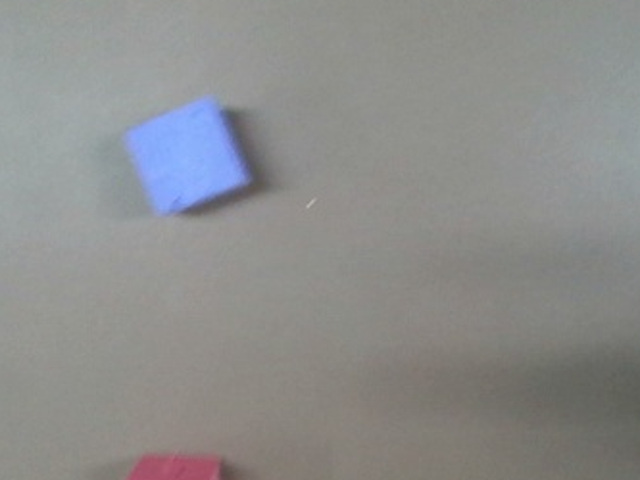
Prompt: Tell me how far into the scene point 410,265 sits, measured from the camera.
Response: roughly 54.9 cm

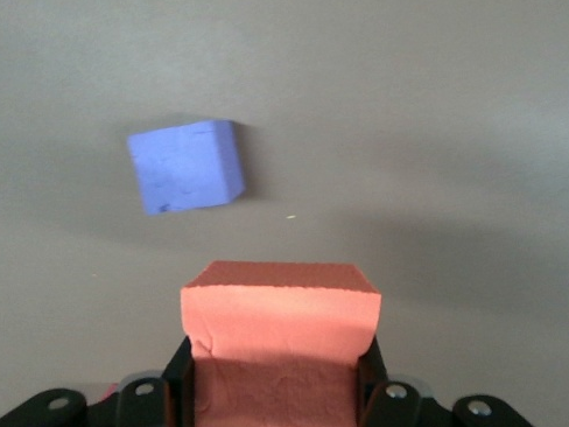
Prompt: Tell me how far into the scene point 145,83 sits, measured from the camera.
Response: roughly 36.1 cm

